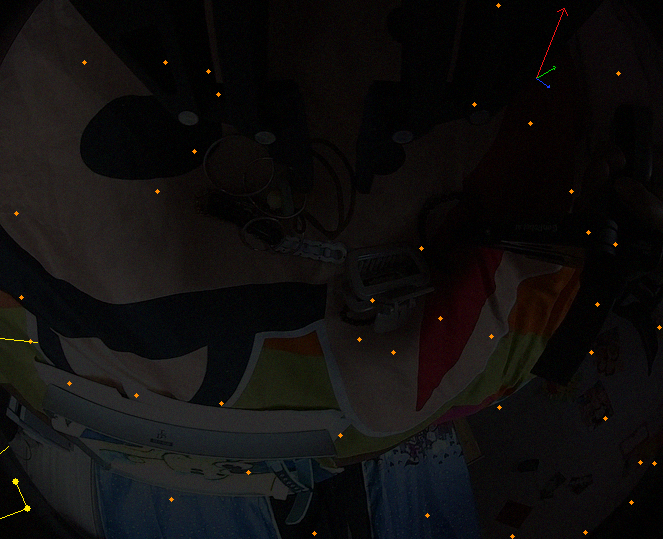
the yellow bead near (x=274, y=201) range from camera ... 152 millimetres
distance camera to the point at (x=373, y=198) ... 155 millimetres
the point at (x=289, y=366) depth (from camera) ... 201 millimetres
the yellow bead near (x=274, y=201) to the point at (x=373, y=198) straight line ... 61 millimetres
